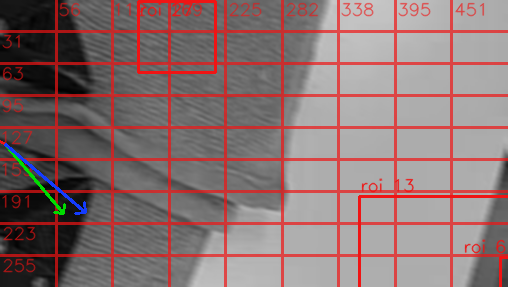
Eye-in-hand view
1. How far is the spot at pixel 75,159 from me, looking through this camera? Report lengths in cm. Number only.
19.7
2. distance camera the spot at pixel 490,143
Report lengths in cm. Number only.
37.2
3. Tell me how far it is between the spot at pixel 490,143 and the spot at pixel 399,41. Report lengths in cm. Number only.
12.2
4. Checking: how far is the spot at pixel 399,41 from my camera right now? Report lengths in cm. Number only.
31.2
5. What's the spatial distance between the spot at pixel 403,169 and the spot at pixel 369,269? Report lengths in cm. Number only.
6.7
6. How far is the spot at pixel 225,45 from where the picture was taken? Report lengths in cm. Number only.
22.7
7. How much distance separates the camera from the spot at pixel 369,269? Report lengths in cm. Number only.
31.2
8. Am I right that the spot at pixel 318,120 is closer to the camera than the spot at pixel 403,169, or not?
yes
